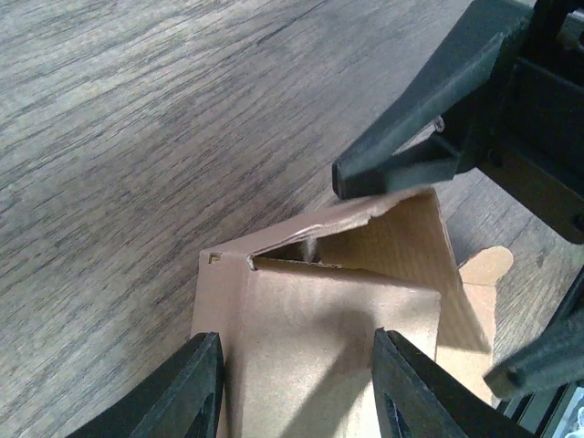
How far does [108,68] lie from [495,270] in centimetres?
26.7

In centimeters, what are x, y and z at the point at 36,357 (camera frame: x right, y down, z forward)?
(-11.0, 5.7, 14.9)

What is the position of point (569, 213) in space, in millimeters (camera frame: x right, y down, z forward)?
(98, -3, 127)

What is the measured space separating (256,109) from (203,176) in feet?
0.162

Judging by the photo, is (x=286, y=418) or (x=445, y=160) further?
(x=445, y=160)

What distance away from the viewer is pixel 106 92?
0.167 metres

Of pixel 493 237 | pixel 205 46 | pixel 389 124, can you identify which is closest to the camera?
pixel 389 124

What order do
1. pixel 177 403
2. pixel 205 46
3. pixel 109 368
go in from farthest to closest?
pixel 205 46 > pixel 109 368 > pixel 177 403

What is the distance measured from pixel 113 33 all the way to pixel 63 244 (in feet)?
0.335

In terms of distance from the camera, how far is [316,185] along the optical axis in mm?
211

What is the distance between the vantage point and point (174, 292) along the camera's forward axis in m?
0.174

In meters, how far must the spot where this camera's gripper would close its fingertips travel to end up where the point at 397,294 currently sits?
0.031

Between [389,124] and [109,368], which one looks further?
[109,368]

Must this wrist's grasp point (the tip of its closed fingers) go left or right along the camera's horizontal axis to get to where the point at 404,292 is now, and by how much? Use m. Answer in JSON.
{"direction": "right", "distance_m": 0.029}

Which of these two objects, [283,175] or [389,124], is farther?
[283,175]

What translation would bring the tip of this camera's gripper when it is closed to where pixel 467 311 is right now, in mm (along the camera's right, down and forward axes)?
(60, -3, 29)

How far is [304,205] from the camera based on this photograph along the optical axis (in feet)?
0.677

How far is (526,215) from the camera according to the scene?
291 mm

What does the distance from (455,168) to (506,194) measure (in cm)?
17.4

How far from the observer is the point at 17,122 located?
15.2 cm

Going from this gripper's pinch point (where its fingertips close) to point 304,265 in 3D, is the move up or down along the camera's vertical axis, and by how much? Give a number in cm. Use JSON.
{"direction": "up", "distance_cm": 2.2}

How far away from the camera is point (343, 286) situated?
3.63 inches

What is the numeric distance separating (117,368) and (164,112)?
0.404 feet

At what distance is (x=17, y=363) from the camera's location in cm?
14.6

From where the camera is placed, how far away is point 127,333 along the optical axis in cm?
16.4

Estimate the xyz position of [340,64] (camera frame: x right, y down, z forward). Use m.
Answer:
(0.028, -0.099, 0.223)
